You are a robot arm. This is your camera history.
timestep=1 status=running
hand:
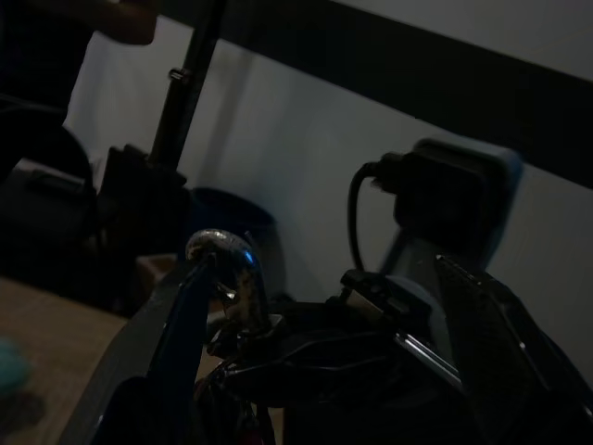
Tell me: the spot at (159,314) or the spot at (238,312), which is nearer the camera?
The spot at (159,314)
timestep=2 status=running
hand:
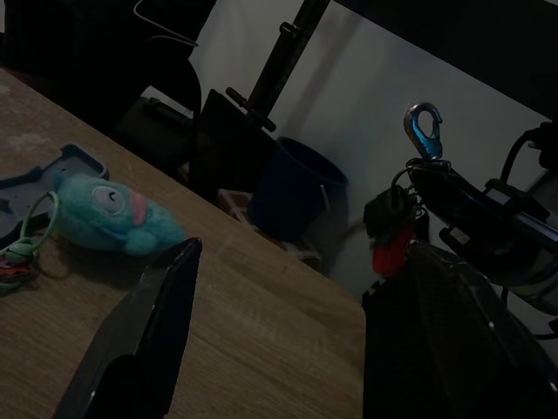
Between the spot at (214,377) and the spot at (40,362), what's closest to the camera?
The spot at (40,362)
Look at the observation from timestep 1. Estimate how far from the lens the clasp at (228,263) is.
About 10.2cm
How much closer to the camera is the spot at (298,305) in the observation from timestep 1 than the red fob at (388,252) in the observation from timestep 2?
12.6cm
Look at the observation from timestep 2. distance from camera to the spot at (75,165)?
About 31.2cm
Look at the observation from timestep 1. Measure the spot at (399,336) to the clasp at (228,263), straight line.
About 7.7cm
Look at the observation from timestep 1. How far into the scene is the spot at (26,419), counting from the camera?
About 25.3cm
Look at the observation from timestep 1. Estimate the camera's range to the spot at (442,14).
About 89.9cm
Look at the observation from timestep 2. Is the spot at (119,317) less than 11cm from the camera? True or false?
True
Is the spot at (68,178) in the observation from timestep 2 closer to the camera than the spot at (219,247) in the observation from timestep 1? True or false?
False
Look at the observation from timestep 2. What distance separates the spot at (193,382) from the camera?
About 22.9cm
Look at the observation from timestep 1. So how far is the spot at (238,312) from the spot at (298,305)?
About 3.4cm
